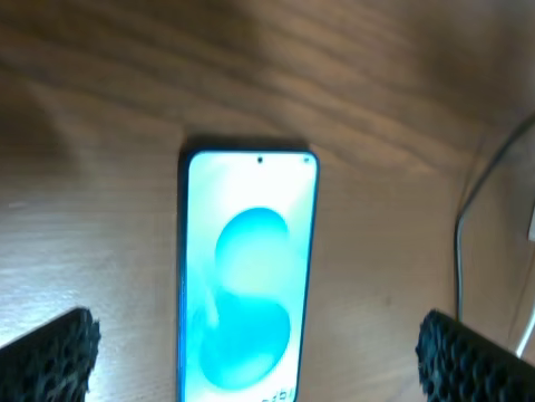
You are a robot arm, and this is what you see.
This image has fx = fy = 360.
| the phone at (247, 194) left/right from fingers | Left by 5 millimetres |
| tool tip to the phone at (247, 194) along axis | 84 millimetres |
